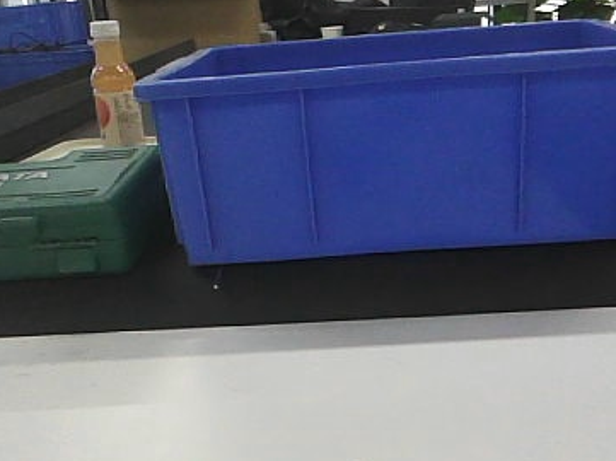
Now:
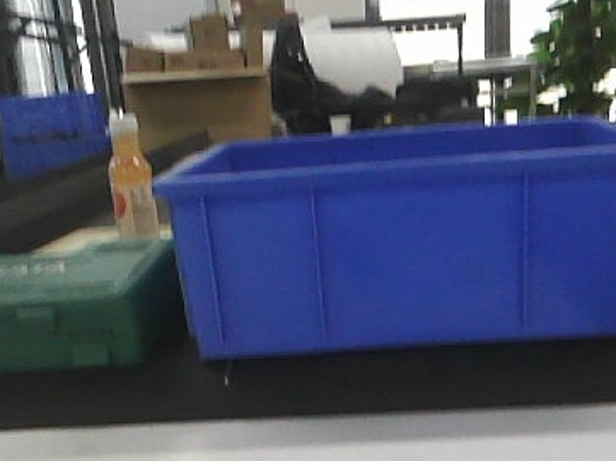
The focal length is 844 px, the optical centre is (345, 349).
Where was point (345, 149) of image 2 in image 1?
[336, 51]
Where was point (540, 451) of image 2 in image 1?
[533, 354]
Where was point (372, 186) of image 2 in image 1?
[364, 83]
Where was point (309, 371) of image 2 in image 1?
[300, 278]
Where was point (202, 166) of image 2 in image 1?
[186, 69]
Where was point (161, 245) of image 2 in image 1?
[147, 152]
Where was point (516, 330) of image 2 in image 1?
[511, 234]
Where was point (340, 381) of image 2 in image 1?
[332, 288]
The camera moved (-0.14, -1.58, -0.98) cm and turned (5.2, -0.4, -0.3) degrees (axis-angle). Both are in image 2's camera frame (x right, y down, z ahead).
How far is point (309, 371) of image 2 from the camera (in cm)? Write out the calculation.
Match in image 1: (300, 278)
Lens distortion: small
Without the rotation = (300, 278) rotated by (-5.2, 0.4, 0.3) degrees = (306, 355)
Parallax in y = 355 - 371 = -16 px
Pixels from centre = 355 - 349 = 6 px
Depth = (focal length * move down - pixels from centre * move ahead) / parallax = (844 * (-1.58) - 6 * (-0.98)) / (-16) = (-1333.52 - (-5.88)) / (-16) = -1327.64 / (-16) = 83.0 cm
